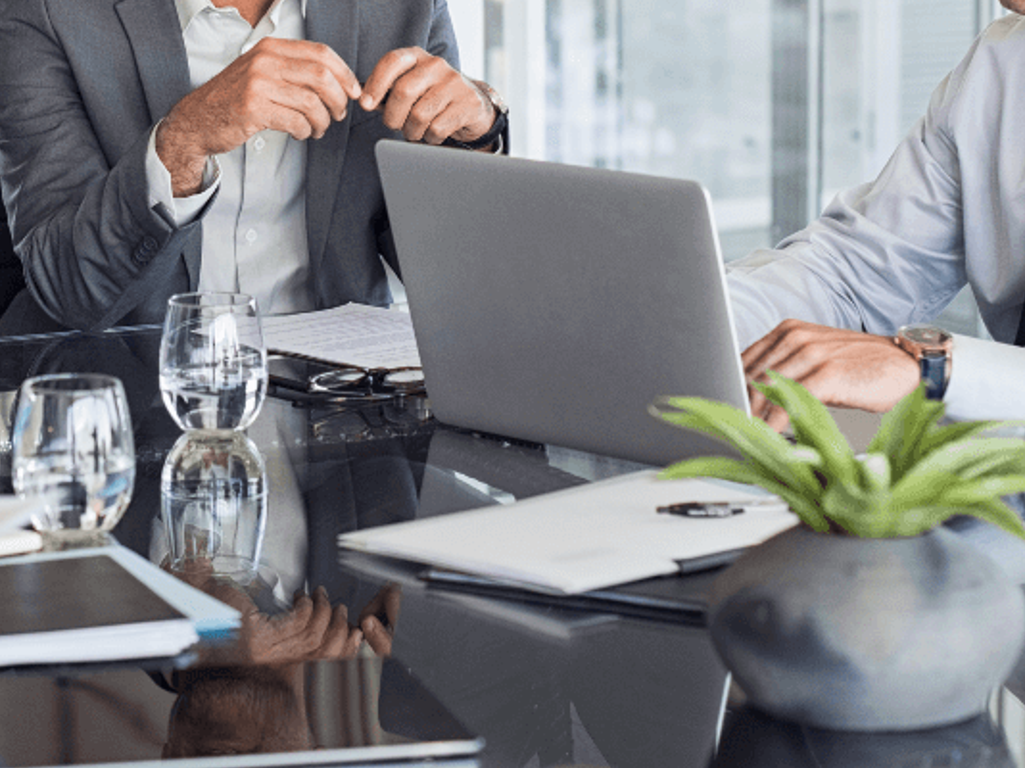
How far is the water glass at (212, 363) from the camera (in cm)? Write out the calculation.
Edges: (212, 293), (212, 432)
Physical size ≈ 10.7 cm
Size in pixels = 432 - 293 = 139 px
Focal length ≈ 2220 px
Depth = focal length · physical size / size in pixels = 2220 · 10.7 / 139 = 170.9 cm
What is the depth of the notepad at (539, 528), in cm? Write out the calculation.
Edges: (339, 542), (796, 519)
Physical size ≈ 31.5 cm
Size in pixels = √((796 - 339)² + (542 - 519)²) = 458 px
Depth = focal length · physical size / size in pixels = 2220 · 31.5 / 458 = 152.7 cm
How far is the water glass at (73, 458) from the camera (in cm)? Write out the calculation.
Edges: (73, 374), (73, 544)
Physical size ≈ 11.2 cm
Size in pixels = 544 - 374 = 170 px
Depth = focal length · physical size / size in pixels = 2220 · 11.2 / 170 = 146.3 cm
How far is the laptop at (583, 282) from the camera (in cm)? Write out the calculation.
Edges: (408, 307), (729, 307)
Physical size ≈ 26.1 cm
Size in pixels = 729 - 408 = 321 px
Depth = focal length · physical size / size in pixels = 2220 · 26.1 / 321 = 180.5 cm
